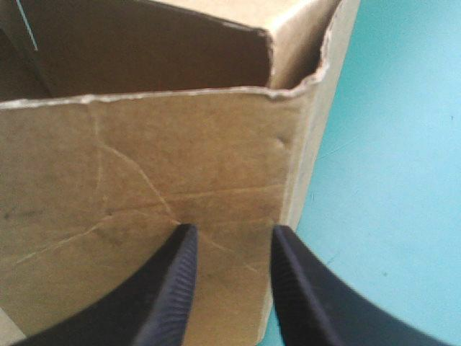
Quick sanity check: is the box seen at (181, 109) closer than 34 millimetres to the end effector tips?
no
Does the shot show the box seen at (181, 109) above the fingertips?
yes
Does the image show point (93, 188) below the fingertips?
no
